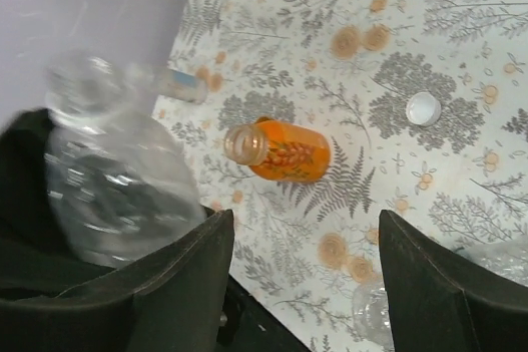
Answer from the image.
**To give the labelled bottle at pixel (281, 150) more sideways clearance from the white cap at pixel (423, 107), which way should the labelled bottle at pixel (281, 150) be slid in the image, right or left?**
left

**In a left-right flipped copy of this picture, which side would the white cap at pixel (423, 107) be on relative to the labelled bottle at pixel (281, 150), left or right?**
left

